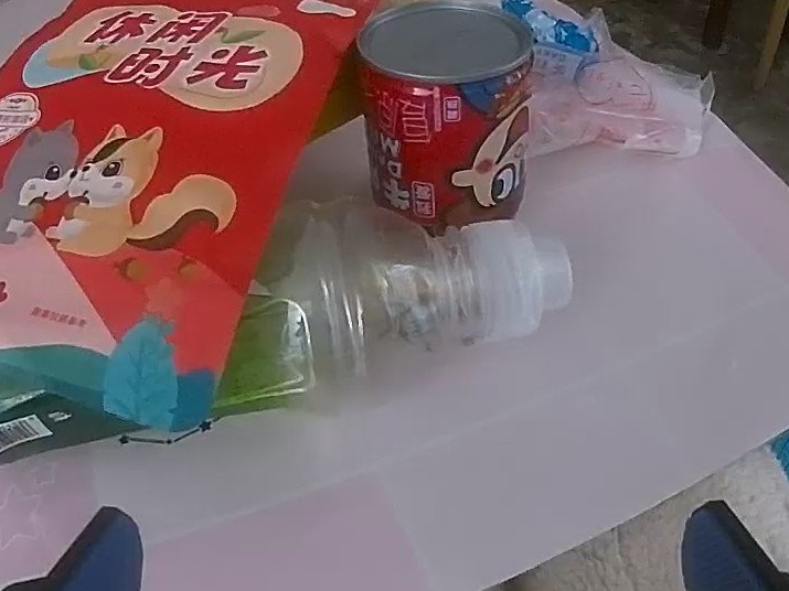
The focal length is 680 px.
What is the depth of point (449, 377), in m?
0.244
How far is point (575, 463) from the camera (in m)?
0.221
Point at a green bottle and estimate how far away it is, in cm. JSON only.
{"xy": [278, 347], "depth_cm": 18.9}
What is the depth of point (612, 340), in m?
0.254
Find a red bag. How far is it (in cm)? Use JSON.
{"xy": [123, 178], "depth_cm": 18.0}
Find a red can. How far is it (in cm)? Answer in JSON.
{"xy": [446, 108], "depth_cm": 21.8}
